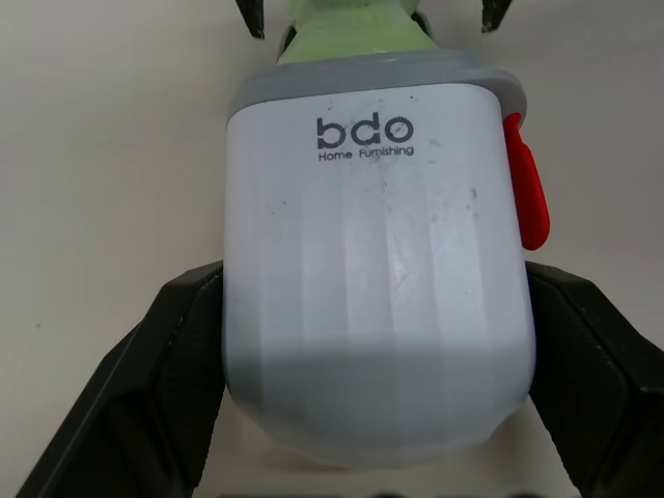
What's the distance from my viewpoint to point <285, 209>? approx. 7.8 cm
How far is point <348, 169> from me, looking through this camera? approx. 7.8 cm
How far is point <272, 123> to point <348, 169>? approx. 2.0 cm
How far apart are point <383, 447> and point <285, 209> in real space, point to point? approx. 4.6 cm
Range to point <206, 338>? approx. 7.8 cm
